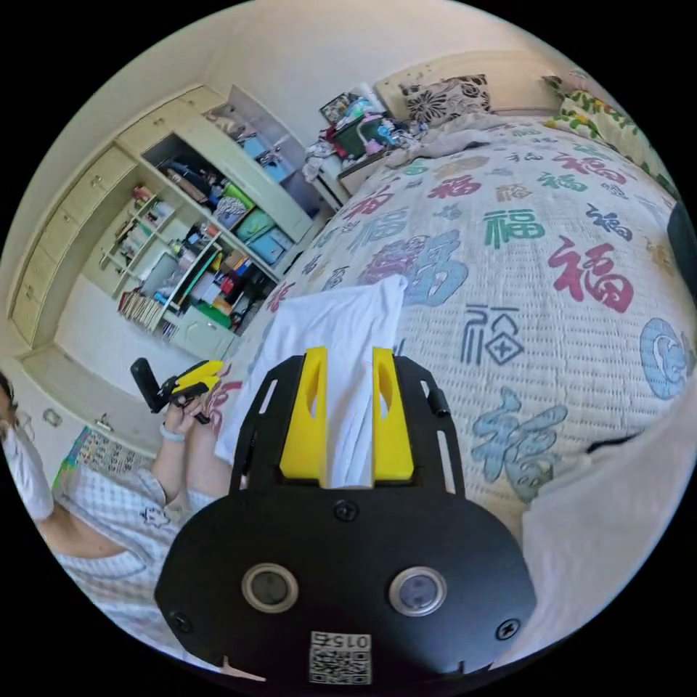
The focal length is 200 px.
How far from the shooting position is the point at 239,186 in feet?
4.808

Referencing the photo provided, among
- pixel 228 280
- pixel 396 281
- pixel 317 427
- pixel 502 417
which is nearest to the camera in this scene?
pixel 317 427

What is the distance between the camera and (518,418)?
12.4cm

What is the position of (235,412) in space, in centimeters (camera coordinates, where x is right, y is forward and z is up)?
(-23.5, 37.5, -12.5)

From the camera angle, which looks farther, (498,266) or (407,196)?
(407,196)

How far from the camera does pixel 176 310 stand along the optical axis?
1482 mm

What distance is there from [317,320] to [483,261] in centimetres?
27.6

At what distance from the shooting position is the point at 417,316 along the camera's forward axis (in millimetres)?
235

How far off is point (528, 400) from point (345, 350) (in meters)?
0.223

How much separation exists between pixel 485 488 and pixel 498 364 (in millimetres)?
107

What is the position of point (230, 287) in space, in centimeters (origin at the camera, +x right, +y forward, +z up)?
(-132.8, 199.9, 71.6)

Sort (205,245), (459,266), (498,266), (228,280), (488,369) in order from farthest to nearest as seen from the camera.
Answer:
(228,280)
(205,245)
(459,266)
(498,266)
(488,369)

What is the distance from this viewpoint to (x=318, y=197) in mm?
2191

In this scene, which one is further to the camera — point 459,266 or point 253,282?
point 253,282

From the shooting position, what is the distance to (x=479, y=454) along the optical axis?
0.431 feet

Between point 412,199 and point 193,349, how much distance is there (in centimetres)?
202.1

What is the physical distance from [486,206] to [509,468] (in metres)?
0.379

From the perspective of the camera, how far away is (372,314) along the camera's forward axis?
28.2 centimetres

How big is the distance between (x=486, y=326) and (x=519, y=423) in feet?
0.324

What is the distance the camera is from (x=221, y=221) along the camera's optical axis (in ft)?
4.989

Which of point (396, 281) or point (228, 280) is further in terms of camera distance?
point (228, 280)

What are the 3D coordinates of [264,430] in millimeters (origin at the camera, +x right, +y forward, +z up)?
(-32, 69, -30)

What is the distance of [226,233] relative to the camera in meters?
1.542
